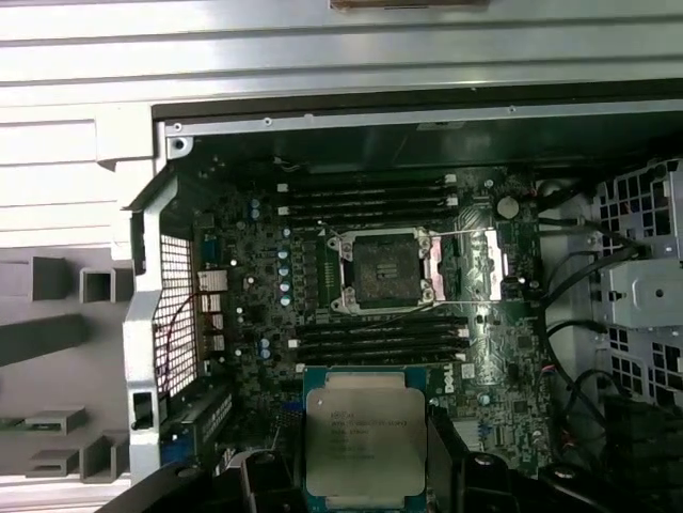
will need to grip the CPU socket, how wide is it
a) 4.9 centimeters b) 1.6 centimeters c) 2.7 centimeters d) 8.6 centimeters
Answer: d)
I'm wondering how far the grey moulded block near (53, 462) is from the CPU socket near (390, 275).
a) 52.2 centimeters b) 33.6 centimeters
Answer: b)
